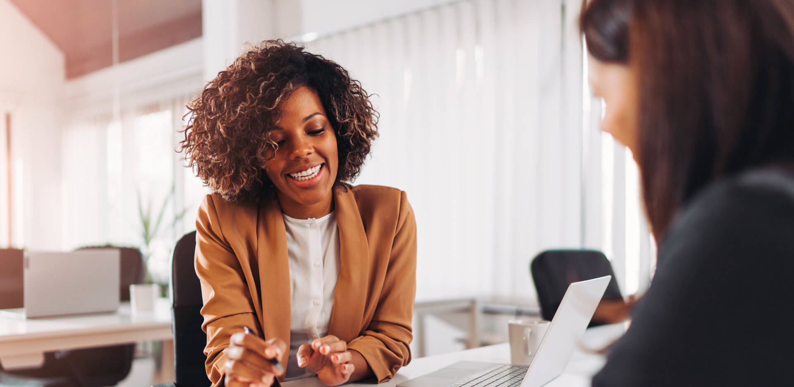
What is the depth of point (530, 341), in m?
1.241
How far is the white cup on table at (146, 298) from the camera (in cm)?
236.5
